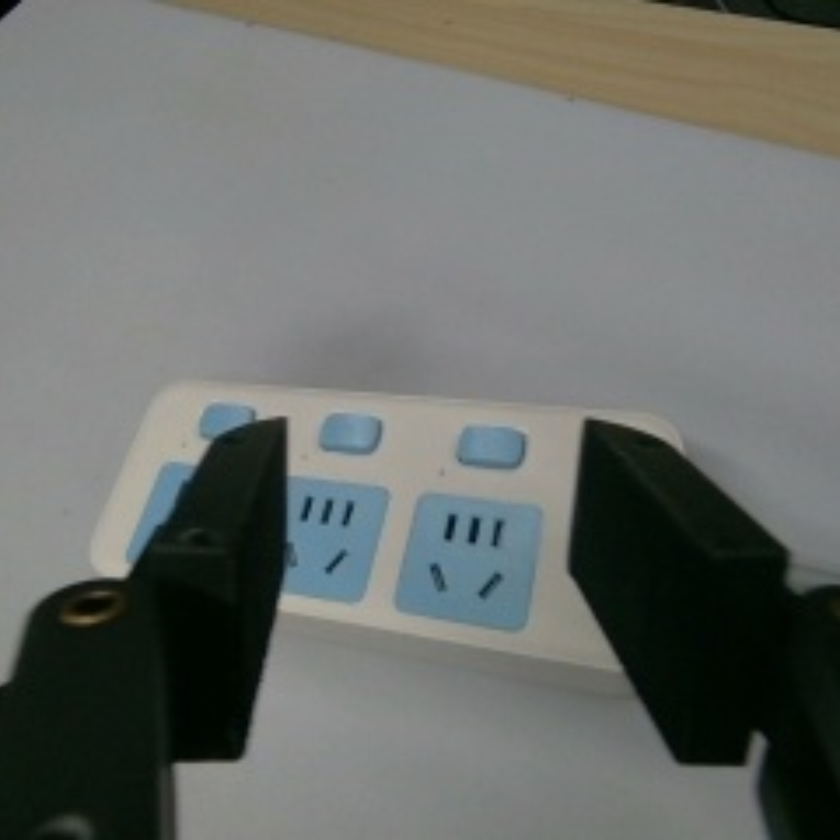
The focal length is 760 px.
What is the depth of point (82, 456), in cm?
29.0
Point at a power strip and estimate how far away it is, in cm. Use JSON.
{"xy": [404, 526], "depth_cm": 20.6}
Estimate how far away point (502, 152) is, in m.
0.312
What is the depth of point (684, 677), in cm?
7.6
